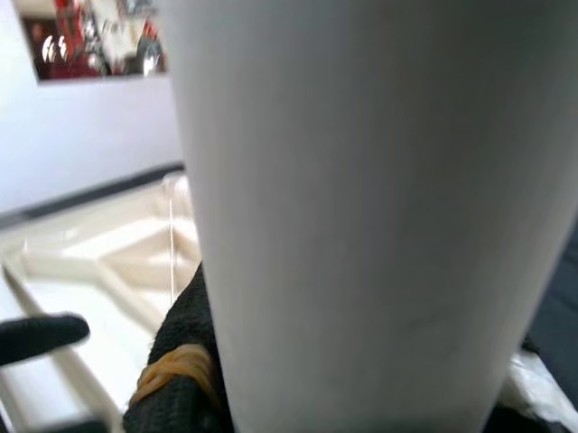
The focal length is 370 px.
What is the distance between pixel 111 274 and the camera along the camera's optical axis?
0.439 m

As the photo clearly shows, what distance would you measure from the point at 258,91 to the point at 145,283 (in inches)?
16.60

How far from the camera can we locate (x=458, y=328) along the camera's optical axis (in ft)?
0.183

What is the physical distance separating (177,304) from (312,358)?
1.27 inches

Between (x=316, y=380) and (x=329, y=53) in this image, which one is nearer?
(x=329, y=53)

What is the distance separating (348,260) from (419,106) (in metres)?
0.022

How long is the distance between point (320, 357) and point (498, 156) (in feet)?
0.129

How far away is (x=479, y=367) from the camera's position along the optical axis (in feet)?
0.202

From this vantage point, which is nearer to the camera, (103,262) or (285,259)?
(285,259)

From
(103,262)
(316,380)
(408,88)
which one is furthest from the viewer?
(103,262)

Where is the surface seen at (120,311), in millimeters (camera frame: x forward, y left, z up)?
(377, 176, -102)

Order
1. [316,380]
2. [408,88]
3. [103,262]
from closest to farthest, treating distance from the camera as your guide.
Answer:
[408,88], [316,380], [103,262]

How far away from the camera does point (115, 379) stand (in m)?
0.302

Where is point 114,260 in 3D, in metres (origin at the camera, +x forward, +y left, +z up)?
(0.469, 0.227, -0.061)

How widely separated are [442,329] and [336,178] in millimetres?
30

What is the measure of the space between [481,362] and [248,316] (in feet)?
0.131

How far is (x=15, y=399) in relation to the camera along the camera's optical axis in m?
0.283

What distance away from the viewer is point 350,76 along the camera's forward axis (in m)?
0.042

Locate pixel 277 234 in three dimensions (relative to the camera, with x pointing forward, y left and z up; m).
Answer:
(0.052, 0.002, -0.003)

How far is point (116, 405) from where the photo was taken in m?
0.277

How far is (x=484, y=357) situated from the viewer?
0.199ft

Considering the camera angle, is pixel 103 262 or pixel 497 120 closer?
pixel 497 120

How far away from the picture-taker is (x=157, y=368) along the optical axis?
0.065m
